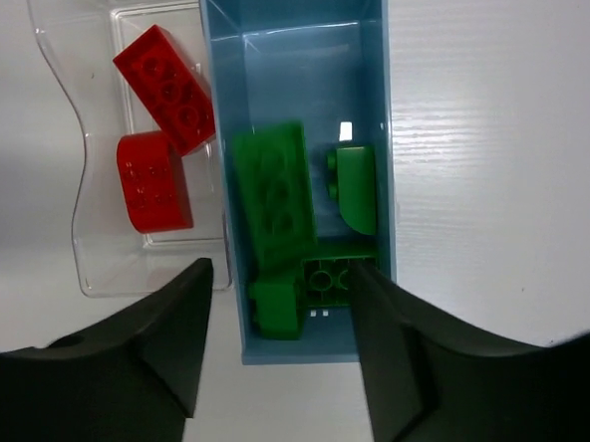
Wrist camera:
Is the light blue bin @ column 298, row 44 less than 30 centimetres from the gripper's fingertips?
yes
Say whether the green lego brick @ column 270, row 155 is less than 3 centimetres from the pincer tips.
no
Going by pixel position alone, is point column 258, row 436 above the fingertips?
no
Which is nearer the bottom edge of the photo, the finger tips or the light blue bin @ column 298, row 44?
the finger tips
